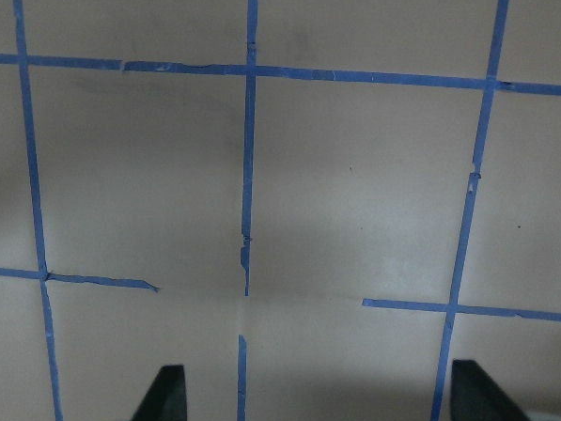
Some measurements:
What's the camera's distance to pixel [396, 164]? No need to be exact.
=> 46 centimeters
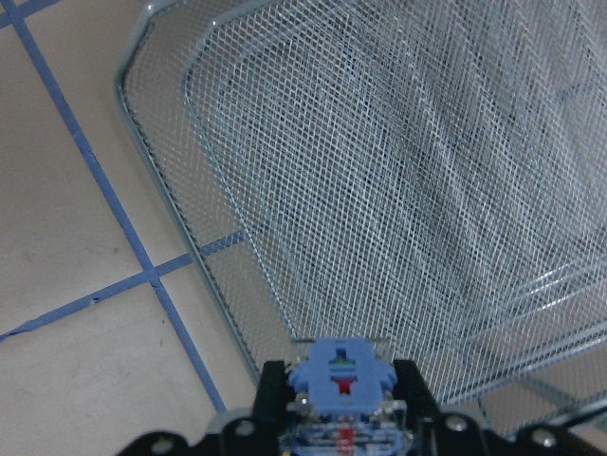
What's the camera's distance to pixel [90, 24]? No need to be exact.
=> 35 centimeters
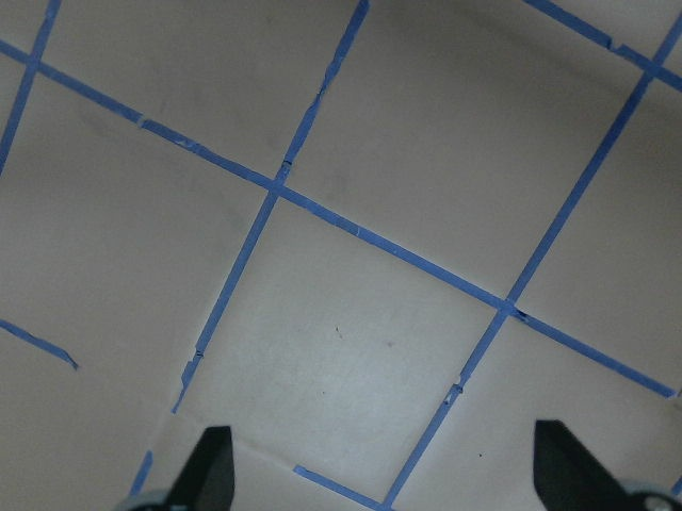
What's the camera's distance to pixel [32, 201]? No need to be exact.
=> 46 centimeters
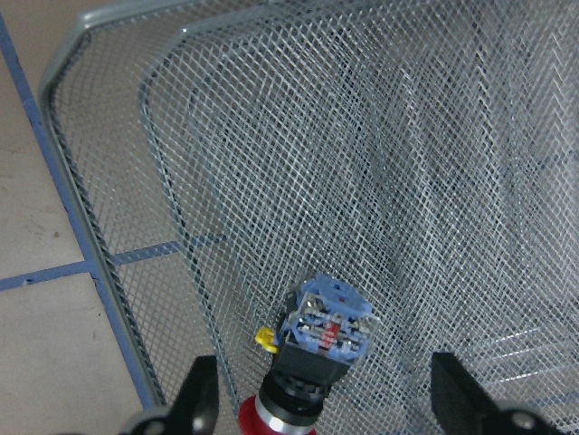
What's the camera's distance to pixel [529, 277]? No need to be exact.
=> 32 centimeters
